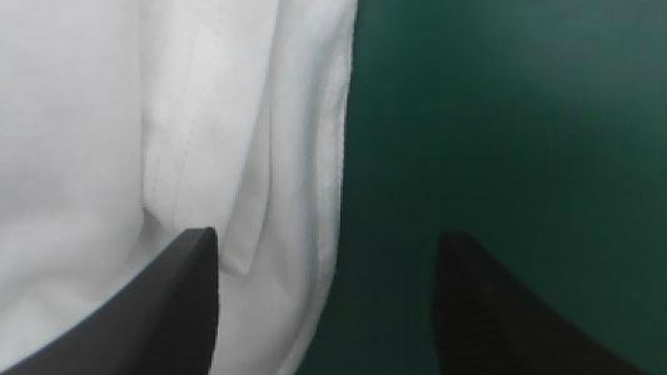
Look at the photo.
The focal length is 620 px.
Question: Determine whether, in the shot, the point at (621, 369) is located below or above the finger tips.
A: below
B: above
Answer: A

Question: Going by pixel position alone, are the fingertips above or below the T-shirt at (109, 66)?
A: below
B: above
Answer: A

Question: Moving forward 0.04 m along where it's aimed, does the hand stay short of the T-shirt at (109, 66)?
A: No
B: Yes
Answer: A

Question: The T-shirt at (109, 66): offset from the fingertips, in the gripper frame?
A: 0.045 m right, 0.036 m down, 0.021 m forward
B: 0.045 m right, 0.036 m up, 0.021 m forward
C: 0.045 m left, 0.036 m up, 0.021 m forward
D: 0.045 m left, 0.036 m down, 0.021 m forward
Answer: C

